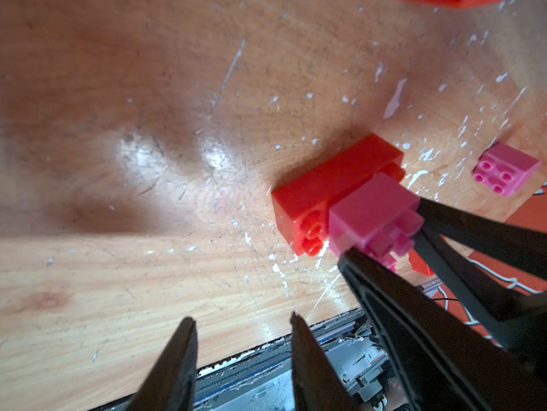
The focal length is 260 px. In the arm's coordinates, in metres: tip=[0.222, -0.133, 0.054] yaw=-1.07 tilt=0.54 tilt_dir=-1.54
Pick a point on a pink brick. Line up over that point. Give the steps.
Pink brick: at (505, 168)
Going straight down, the gripper lands at: (200, 246)
Offset right in the picture ≈ 0.261 m
Offset up in the picture ≈ -0.033 m (measured in the arm's xy plane; from this camera angle, the point appears above the landing spot)
Picture right, in the arm's axes = (cos(yaw), sin(yaw)) = (cos(-1.07), sin(-1.07)) = (0.480, -0.877)
Picture up, in the arm's axes = (-sin(yaw), cos(yaw)) = (0.877, 0.480)
Move = offset right × picture right + offset up × picture up = 0.261 × (0.480, -0.877) + (-0.033) × (0.877, 0.480) = (0.096, -0.245) m
New position = tip + move = (0.222, -0.133) + (0.096, -0.245) = (0.318, -0.378) m
Distance to move = √(0.096² + (-0.245)²) = 0.263 m
Lined up to begin with (within 0.02 m)? 0.263 ≥ 0.02, so no
